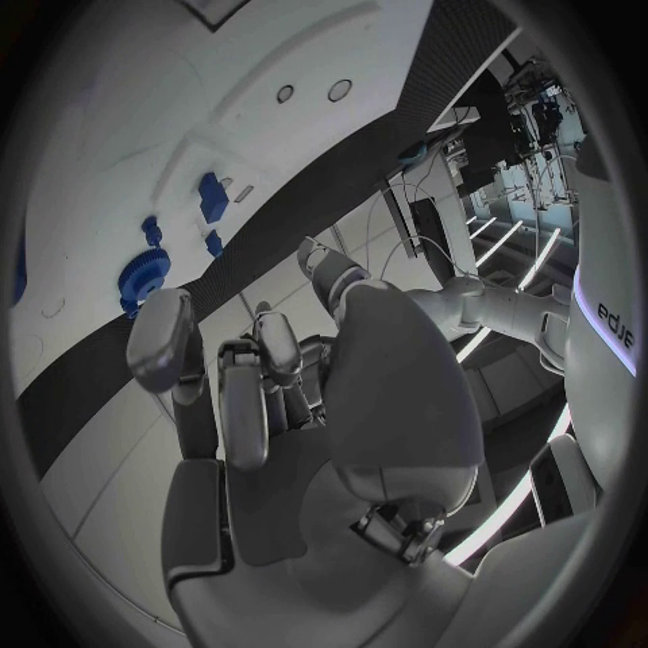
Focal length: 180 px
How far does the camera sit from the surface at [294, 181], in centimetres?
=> 25.8
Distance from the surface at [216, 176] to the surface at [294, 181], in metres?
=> 0.168
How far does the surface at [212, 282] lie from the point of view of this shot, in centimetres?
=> 44.6
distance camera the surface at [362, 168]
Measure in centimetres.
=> 39.0
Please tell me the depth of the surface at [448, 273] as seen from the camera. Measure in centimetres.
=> 53.9
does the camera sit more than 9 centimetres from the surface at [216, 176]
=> Yes.
